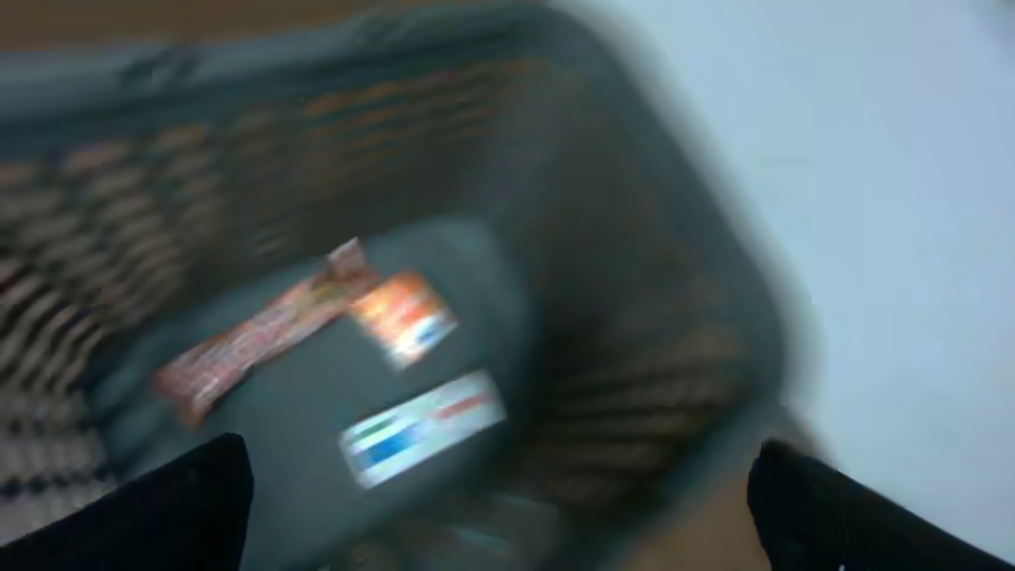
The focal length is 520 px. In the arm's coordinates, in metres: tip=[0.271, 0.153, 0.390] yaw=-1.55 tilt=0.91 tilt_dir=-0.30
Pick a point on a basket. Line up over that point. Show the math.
Basket: pixel (449, 132)
Going straight down, the gripper lands at: (332, 488)
Gap right in the image ~ 0.037 m
Gap up in the image ~ 0.248 m
Image right, in the arm's axes = (cos(yaw), sin(yaw)) = (cos(-1.55), sin(-1.55)) = (0.021, -1.000)
Image up, in the arm's axes = (-sin(yaw), cos(yaw)) = (1.000, 0.021)
Move = gap right * image right + gap up * image up = 0.037 * (0.021, -1.000) + 0.248 * (1.000, 0.021) = (0.249, -0.032) m
Target = tip + move = (0.271, 0.153) + (0.249, -0.032) = (0.520, 0.121) m
Distance to move = sqrt(0.249**2 + (-0.032)**2) = 0.251 m
Lined up before moving (within 0.02 m)? 0.251 >= 0.02, so no
